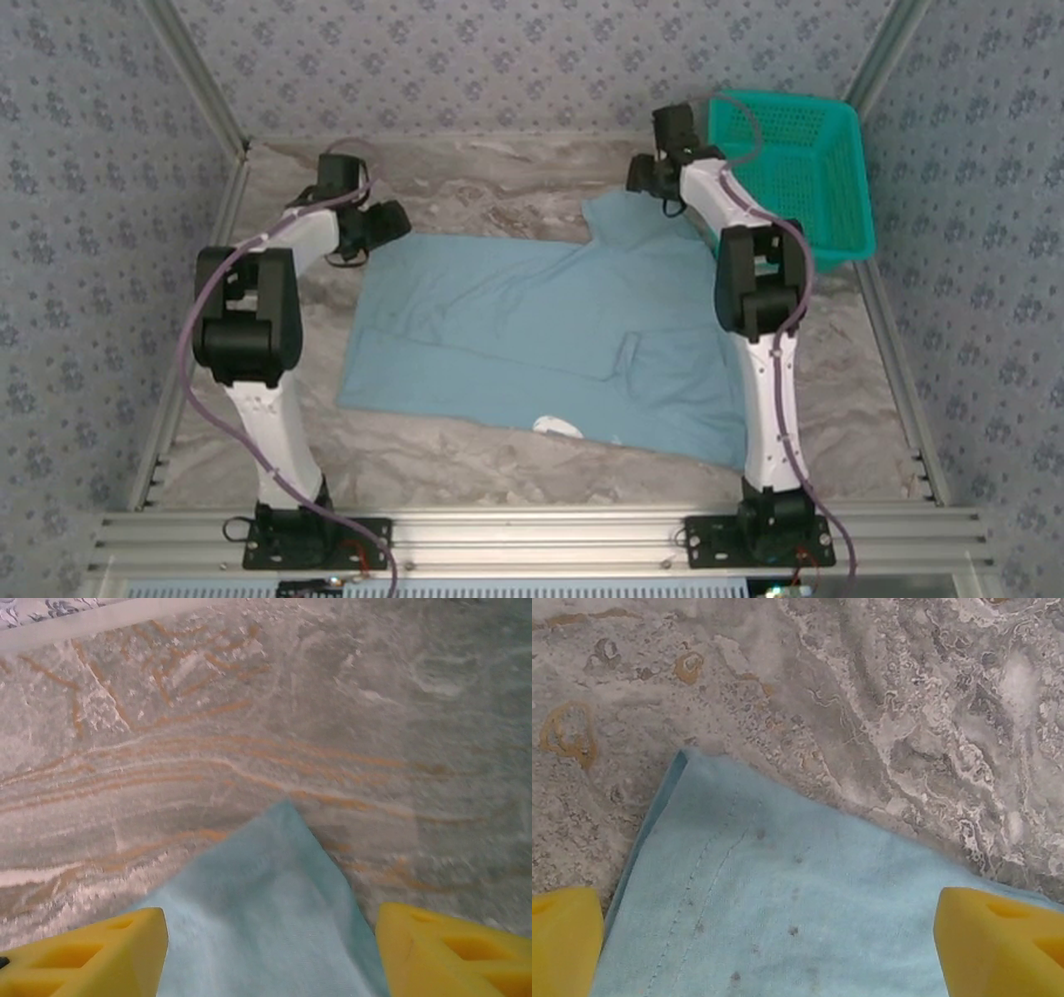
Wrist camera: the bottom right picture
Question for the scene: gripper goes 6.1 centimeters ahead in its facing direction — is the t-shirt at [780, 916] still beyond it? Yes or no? No
